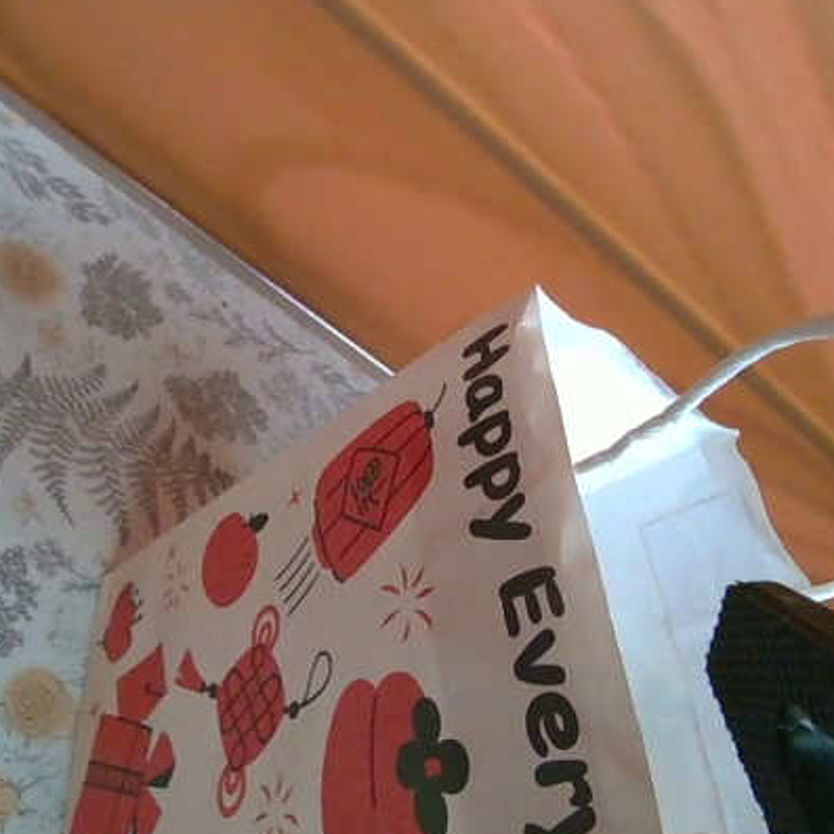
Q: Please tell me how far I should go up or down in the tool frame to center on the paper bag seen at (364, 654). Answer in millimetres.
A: 111 down
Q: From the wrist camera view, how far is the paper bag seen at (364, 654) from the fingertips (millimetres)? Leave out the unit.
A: 149
